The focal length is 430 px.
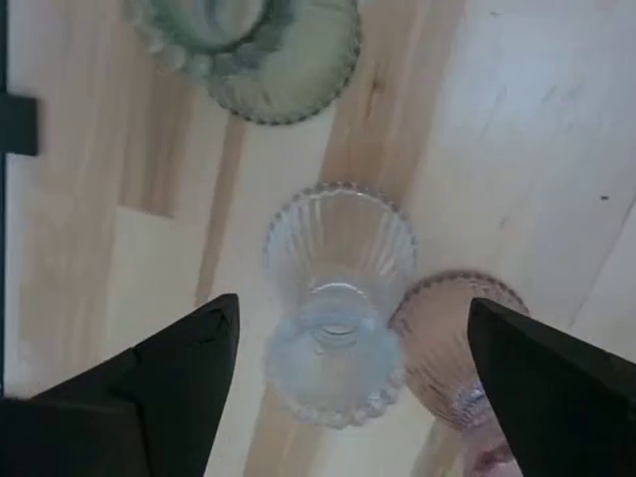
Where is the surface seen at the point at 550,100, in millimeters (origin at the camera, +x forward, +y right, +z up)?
(171, 93, 55)

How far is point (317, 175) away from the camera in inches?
7.33

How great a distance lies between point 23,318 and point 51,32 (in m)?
0.14

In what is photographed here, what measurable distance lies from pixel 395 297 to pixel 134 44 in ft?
0.51

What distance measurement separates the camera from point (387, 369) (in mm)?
123

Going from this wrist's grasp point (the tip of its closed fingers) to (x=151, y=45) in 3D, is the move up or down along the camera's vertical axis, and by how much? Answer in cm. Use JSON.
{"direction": "up", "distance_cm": 6.0}

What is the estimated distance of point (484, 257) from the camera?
0.632 ft

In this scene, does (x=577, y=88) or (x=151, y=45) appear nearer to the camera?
(x=151, y=45)

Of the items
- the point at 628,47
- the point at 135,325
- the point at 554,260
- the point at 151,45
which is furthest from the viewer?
the point at 135,325

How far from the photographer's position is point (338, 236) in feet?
0.63

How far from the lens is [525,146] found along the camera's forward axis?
17.7cm

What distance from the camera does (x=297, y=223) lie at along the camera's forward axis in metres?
0.19

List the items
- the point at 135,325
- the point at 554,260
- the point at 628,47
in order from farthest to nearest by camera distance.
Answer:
1. the point at 135,325
2. the point at 554,260
3. the point at 628,47

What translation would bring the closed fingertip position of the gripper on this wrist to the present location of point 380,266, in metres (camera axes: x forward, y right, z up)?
(0.087, 0.019, 0.006)

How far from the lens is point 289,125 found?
0.592ft

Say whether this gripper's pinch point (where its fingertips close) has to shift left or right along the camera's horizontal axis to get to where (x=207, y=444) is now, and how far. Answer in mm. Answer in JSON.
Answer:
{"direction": "left", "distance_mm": 32}

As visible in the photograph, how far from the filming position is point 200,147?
0.610 feet

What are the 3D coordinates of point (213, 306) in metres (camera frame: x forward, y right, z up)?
(0.096, -0.023, -0.015)

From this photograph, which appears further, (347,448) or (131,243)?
(347,448)

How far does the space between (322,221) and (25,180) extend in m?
0.14

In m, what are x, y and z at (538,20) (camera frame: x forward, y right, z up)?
(0.163, 0.084, 0.083)

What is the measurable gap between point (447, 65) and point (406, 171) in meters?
0.04

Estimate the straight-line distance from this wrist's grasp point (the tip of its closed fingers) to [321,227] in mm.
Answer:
88

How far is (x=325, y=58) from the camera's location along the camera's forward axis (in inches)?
6.66

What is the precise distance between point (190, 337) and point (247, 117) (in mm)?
121

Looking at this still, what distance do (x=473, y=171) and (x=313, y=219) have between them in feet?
0.23
